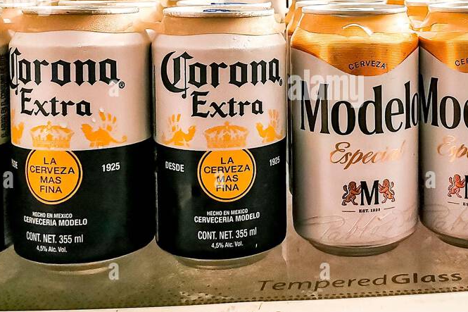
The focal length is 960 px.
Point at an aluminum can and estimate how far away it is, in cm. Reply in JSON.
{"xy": [354, 127], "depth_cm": 45.6}
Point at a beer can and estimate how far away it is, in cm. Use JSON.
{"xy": [219, 134], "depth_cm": 44.3}
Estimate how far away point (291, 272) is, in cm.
46.6
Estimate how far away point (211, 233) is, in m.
0.450
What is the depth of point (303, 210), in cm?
47.2
